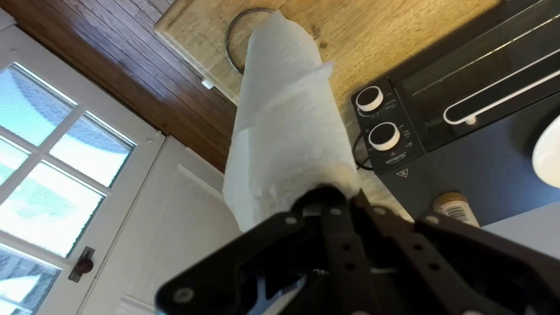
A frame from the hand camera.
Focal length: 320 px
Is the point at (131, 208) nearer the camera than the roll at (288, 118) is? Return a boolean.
false
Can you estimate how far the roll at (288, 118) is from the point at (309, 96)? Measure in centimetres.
The distance is about 2.1 centimetres.
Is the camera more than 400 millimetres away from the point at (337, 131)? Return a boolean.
false
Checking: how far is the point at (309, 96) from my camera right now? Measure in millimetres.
It's 175 millimetres away.
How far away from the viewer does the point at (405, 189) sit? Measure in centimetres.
About 46.4 centimetres.
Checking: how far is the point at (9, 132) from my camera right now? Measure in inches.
Roughly 48.9 inches from the viewpoint.
